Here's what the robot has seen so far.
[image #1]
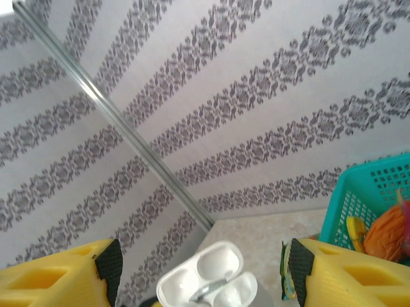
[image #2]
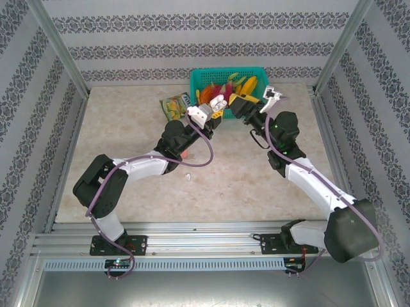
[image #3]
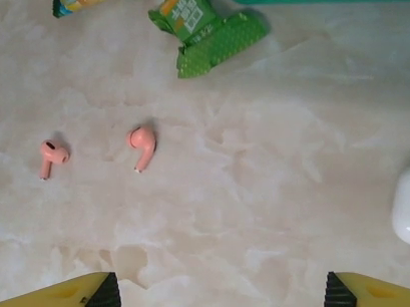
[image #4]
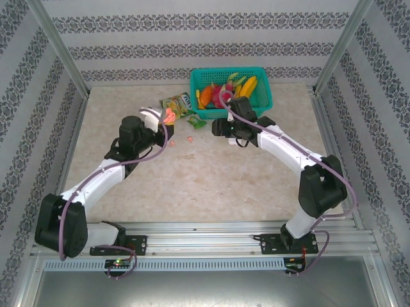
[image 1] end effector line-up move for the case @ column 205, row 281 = Left 0.0 cm, down 5.9 cm
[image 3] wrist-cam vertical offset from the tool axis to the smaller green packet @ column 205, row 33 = Up 2.3 cm
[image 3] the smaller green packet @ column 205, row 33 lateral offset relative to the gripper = Left 1.0 cm
